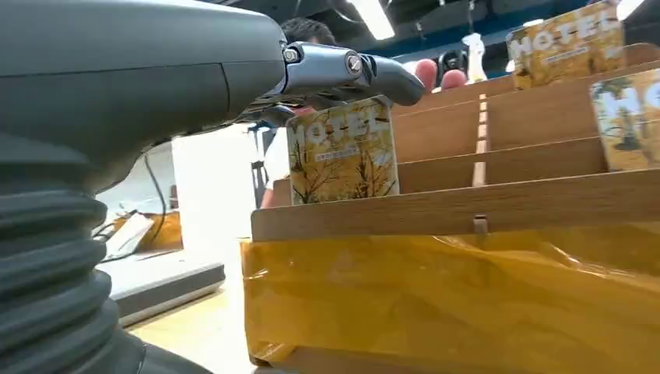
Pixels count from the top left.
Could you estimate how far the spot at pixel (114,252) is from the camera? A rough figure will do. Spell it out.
twenty-three inches
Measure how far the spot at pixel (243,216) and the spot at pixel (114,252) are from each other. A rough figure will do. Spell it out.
nine inches
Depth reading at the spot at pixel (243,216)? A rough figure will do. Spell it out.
twenty-seven inches
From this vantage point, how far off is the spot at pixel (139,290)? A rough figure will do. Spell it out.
nine inches
